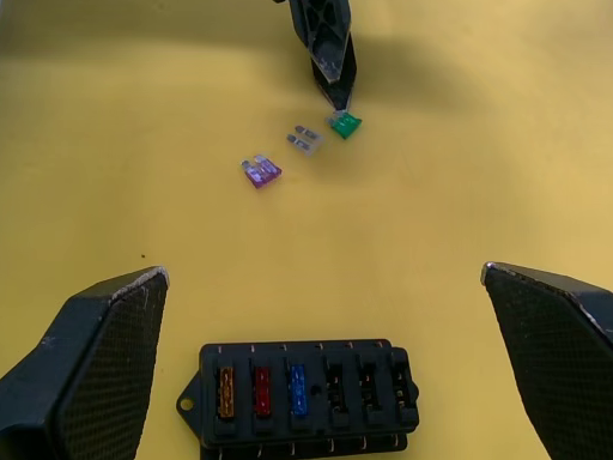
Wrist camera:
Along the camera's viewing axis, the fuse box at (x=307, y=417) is nineteen centimetres out.
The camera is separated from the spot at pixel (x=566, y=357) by eight centimetres.
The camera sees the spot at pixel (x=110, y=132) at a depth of twenty-six centimetres.
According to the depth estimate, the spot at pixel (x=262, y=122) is twenty-nine centimetres from the camera.
